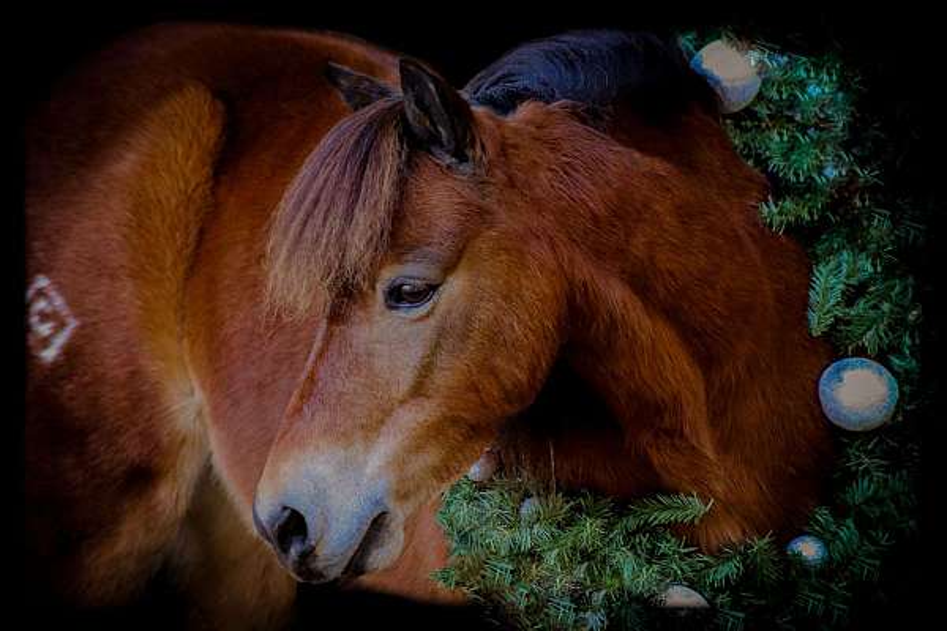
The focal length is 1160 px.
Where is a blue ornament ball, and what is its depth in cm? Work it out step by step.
Pixel: (857, 393)
Endpoints: (819, 380), (895, 406)
Span in the image = √((895 − 819)² + (406 − 380)²) = 80 px
Real span ≈ 8.1 cm
Depth = focal length × real span ÷ span in the image = 1160 × 8.1 ÷ 80 = 117.5 cm
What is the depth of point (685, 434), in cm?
119.4
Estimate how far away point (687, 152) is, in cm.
127.5
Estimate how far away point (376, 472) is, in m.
1.101
